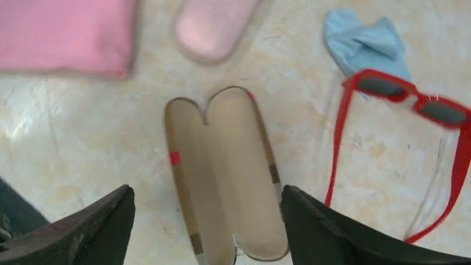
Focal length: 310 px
How far is it from the fingertips to the light blue cloth at pixel <359, 47>? Report lengths in mm. The straight-line distance between the gripper tips and the light blue cloth at pixel <359, 47> is 268 millimeters.
to reach the pink cloth at pixel <42, 13> do the jaws go right? no
Would a 100 millimeters advance of the TCP along its approach vector fall short of the pink cloth at pixel <42, 13>? yes
